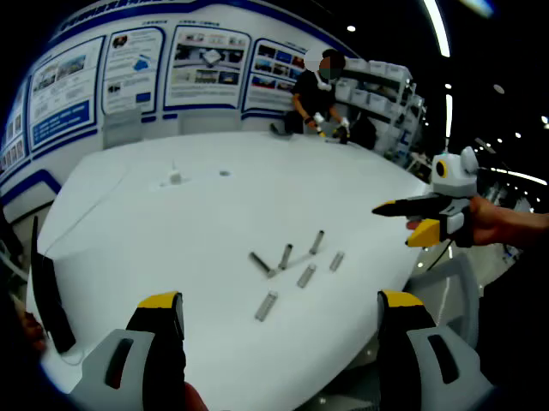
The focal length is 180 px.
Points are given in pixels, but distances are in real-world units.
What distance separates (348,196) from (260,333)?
54.5cm

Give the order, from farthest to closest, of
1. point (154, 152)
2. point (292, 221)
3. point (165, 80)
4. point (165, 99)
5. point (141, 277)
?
point (165, 99) > point (165, 80) > point (154, 152) > point (292, 221) > point (141, 277)

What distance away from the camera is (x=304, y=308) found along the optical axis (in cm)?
26.0

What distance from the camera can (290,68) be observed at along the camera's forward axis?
2.02 meters

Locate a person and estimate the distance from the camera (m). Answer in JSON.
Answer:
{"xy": [319, 90], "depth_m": 1.351}

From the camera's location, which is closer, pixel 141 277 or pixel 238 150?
pixel 141 277

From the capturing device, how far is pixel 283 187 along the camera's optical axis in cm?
57.8

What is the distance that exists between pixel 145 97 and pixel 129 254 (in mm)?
1980

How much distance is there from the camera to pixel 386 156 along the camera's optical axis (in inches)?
87.52

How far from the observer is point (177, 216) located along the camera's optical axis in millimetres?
374

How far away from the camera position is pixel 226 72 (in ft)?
5.36

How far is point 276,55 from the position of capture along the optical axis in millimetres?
1783

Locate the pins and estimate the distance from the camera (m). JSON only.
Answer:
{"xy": [285, 255], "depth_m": 0.298}

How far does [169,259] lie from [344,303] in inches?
12.72

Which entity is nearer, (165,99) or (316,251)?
(316,251)

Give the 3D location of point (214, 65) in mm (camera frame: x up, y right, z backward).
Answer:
(1650, -715, -1498)

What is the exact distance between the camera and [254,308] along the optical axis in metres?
0.25

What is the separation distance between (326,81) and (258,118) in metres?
1.24

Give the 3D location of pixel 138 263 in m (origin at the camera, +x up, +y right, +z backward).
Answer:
(-0.097, -0.253, -0.250)
